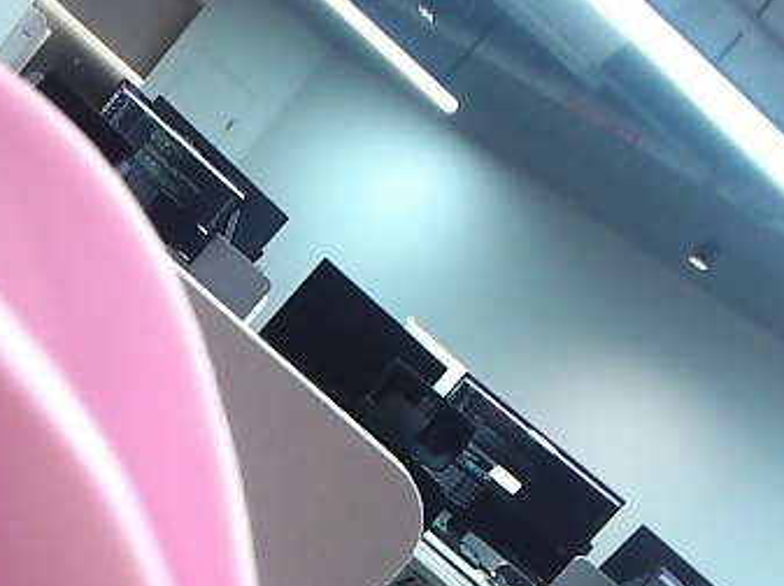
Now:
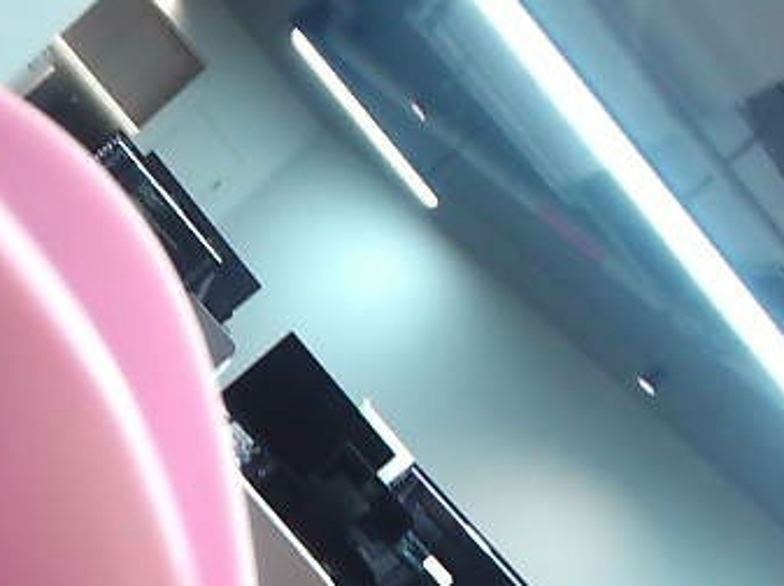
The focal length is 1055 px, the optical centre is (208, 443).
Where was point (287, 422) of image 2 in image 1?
[332, 347]
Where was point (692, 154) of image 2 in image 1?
[718, 12]
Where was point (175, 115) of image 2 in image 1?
[179, 58]
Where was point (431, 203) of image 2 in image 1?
[451, 108]
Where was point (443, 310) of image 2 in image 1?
[477, 215]
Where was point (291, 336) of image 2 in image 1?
[325, 262]
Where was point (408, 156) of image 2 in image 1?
[423, 63]
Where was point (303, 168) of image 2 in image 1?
[316, 92]
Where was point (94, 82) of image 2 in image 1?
[92, 39]
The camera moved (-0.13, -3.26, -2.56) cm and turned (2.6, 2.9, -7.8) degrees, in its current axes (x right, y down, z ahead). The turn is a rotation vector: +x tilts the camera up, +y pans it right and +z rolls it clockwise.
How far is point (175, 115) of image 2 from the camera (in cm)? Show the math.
Match in image 1: (179, 58)
Lens distortion: small
With the camera's turn undone = (179, 58) rotated by (-2.6, -2.9, 7.8) degrees = (175, 107)
Shift in y = 107 - 115 = -8 px, too small to triangulate
Estimated depth ≈ 570.6 cm
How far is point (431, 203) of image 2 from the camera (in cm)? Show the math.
Match in image 1: (451, 108)
Lens distortion: small
With the camera's turn undone = (451, 108) rotated by (-2.6, -2.9, 7.8) degrees = (432, 195)
Shift in y = 195 - 203 = -8 px, too small to triangulate
Estimated depth ≈ 546.7 cm
